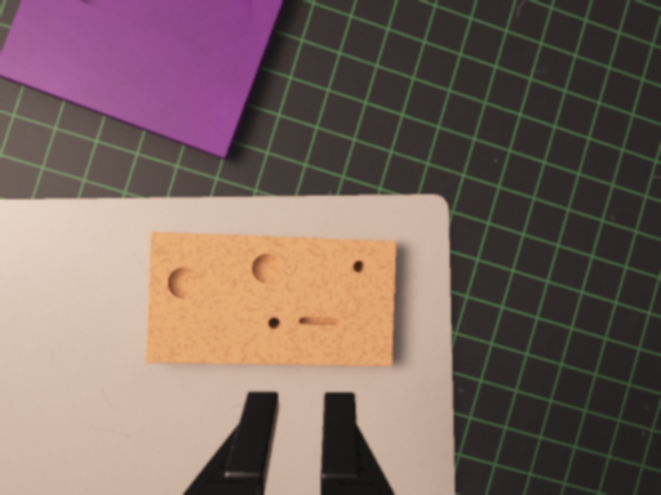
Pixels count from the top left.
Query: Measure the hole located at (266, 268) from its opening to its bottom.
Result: ~0.4 centimeters
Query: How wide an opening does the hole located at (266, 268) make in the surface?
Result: ~1.6 centimeters
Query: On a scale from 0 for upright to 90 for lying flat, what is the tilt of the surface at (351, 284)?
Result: ~90 degrees
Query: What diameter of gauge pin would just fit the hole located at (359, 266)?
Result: ~0.7 centimeters
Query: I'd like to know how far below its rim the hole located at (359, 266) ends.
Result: ~1.0 centimeters
